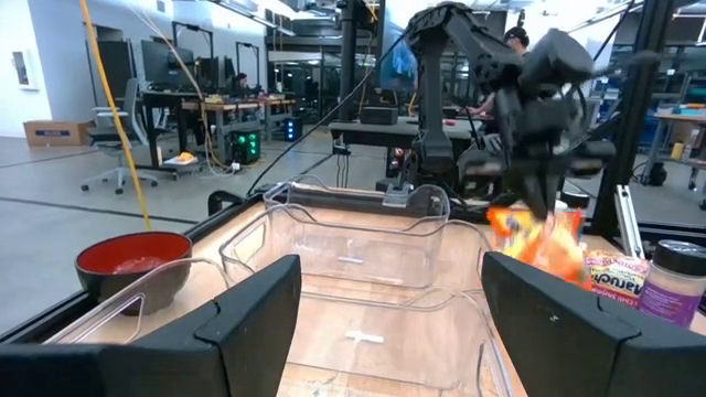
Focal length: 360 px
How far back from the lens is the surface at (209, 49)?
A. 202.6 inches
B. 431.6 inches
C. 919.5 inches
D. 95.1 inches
A
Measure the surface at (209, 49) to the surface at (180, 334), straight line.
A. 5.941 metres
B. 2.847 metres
A
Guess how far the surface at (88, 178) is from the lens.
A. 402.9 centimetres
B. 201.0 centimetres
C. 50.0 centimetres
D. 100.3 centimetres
A
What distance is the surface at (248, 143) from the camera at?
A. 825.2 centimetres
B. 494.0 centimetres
B
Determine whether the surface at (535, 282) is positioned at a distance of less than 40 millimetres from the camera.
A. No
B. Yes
A
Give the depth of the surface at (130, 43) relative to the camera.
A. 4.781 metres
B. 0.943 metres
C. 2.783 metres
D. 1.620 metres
A
